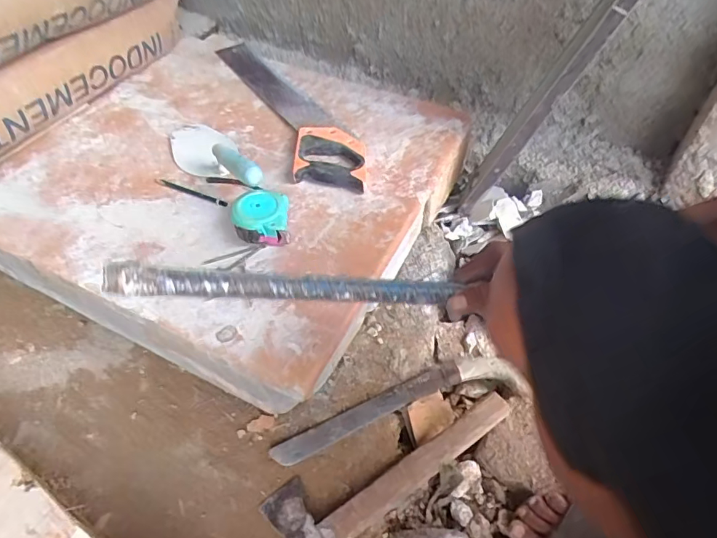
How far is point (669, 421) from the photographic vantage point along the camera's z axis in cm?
27.4

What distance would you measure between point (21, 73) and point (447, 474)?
0.809 m

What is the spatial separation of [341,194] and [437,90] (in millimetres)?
386

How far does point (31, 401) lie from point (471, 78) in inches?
35.04

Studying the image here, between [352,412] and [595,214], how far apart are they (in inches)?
17.82

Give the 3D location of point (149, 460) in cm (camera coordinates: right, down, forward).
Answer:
(-26.6, 24.3, 61.5)

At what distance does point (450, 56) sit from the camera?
0.908 meters

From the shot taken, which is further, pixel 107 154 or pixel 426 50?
pixel 426 50

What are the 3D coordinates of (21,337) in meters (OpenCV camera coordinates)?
(-0.497, 0.100, 0.715)

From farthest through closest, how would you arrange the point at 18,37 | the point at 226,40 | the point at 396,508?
1. the point at 226,40
2. the point at 18,37
3. the point at 396,508

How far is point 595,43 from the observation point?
63.7cm

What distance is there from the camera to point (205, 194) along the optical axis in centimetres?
72.4

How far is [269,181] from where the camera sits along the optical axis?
28.78 inches

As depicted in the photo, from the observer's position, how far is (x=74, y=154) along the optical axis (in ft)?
2.546

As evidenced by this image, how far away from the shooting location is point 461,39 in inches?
34.27

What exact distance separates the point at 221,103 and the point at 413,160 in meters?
0.364

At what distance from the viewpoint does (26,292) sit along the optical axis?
0.757 meters

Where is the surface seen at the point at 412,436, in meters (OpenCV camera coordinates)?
(0.071, 0.222, 0.641)

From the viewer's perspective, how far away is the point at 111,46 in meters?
0.820

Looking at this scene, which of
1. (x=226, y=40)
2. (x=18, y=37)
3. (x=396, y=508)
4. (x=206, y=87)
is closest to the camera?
(x=396, y=508)

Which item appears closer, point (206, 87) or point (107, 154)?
point (107, 154)

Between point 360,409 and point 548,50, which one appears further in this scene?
point 548,50

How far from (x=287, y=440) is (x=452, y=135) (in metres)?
0.544
